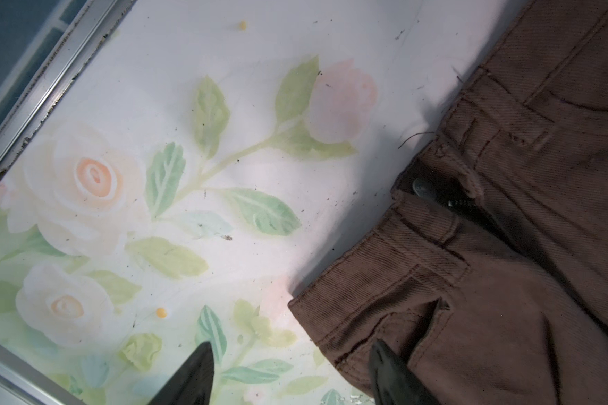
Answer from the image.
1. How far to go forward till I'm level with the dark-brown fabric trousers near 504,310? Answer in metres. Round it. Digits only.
0.05
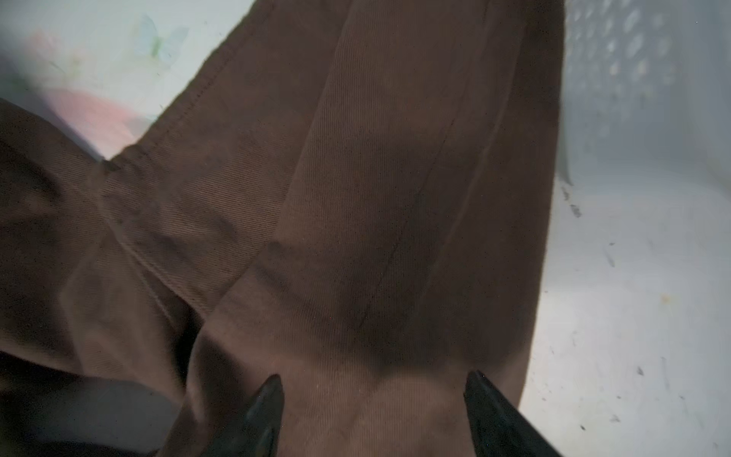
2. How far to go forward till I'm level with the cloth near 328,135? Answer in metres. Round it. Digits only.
0.09
